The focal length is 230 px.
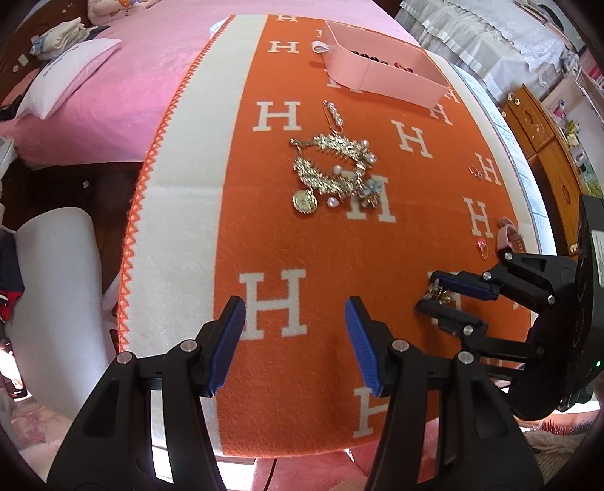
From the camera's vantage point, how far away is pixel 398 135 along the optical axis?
22.1 centimetres

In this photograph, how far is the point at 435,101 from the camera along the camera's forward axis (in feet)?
0.79

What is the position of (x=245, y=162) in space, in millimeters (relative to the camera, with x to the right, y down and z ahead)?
(-42, -62, 182)

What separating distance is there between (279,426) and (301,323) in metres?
0.08

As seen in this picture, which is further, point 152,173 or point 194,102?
point 194,102

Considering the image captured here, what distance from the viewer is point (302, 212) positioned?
172 millimetres

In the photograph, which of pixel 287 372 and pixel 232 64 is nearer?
pixel 287 372

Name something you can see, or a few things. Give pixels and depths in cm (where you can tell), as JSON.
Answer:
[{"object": "gold pin", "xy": [336, 115], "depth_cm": 21.0}, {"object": "pink bed", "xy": [124, 94], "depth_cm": 38.2}, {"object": "pink box", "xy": [381, 64], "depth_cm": 19.7}, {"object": "white chair", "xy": [56, 283]}]

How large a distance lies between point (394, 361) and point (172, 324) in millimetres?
137

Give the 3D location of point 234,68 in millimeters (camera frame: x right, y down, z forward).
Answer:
(-77, -210, 227)

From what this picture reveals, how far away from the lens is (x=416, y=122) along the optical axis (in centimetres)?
23.6

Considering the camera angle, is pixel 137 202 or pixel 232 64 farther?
pixel 232 64

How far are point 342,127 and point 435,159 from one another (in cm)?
11.4

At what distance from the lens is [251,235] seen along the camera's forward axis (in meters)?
0.16

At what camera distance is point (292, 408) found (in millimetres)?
128

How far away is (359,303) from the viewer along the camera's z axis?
0.341 ft

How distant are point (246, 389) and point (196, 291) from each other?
0.08 meters

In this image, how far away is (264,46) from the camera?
255 millimetres
